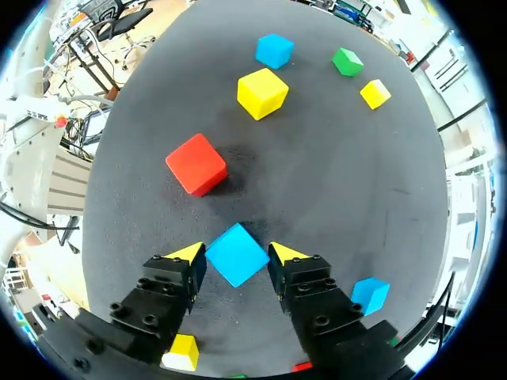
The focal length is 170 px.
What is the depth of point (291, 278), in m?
0.068
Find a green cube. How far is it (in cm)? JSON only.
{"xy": [349, 65], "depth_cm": 14.3}
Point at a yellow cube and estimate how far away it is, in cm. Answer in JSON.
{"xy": [263, 91], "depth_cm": 11.3}
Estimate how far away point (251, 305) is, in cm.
11.4
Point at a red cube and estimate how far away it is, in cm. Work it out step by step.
Position in the image: (196, 164)
Endpoints: (179, 181), (216, 151)
Span in pixels = √((216 − 179)² + (181 − 151)²) = 48 px
Physical span ≈ 2.9 cm
Distance from the camera = focal length × physical span ÷ span in pixels = 170 × 2.9 ÷ 48 = 10.3 cm
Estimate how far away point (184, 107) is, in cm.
13.9
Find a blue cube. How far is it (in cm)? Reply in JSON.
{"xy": [234, 253], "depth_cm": 9.4}
